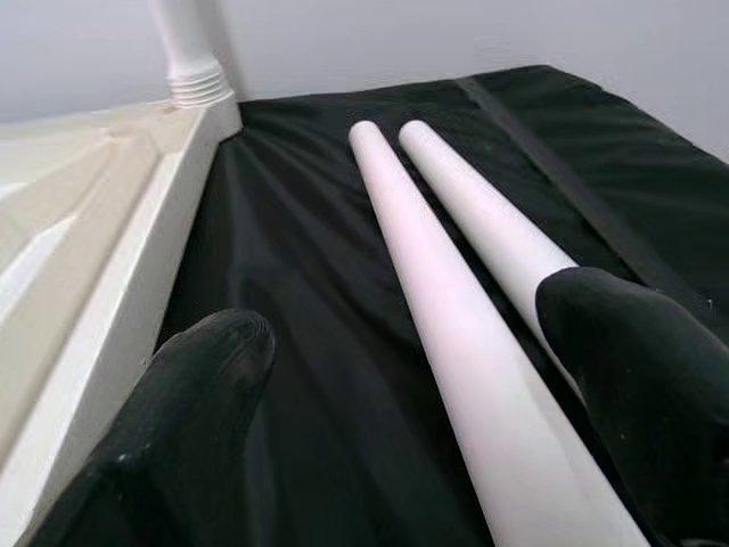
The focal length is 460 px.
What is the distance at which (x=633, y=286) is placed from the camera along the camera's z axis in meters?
0.08

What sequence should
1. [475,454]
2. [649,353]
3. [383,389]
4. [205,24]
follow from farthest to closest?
[205,24], [383,389], [475,454], [649,353]

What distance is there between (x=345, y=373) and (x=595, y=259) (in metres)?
0.16

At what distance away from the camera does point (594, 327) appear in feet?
0.26

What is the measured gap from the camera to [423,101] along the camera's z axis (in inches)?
18.06

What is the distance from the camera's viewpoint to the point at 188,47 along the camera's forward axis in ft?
1.32

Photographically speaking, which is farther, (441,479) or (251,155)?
(251,155)

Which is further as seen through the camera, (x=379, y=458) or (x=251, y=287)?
(x=251, y=287)

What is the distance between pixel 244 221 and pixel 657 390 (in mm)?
278

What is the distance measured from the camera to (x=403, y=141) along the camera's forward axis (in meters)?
0.36

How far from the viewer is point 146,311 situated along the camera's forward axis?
211 millimetres

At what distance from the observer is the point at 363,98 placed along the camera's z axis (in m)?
0.46

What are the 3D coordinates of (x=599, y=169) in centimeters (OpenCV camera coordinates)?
(17.3, -7.2, 33.8)

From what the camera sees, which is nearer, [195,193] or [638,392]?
[638,392]

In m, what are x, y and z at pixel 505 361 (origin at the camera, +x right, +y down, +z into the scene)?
(0.048, 0.032, 0.157)

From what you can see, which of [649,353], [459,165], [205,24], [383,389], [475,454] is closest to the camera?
[649,353]

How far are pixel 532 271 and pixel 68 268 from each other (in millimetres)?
219

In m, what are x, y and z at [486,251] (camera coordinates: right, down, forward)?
(0.062, -0.008, 0.236)

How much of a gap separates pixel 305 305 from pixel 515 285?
0.347 ft

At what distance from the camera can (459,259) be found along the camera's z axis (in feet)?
0.68

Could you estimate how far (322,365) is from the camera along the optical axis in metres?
0.21

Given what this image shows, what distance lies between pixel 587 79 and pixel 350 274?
35.0cm

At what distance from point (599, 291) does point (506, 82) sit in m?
0.43
